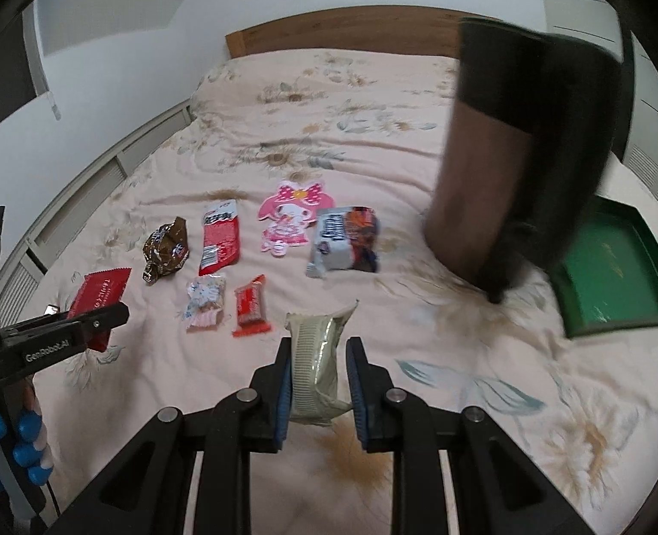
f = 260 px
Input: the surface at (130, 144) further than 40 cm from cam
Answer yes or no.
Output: Yes
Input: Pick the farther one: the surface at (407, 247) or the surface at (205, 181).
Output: surface at (205, 181)
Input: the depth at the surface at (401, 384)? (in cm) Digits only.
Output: 16.5
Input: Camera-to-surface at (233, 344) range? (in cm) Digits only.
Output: 21.3
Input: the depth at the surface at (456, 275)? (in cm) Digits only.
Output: 23.8
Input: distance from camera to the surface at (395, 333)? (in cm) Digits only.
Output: 19.5
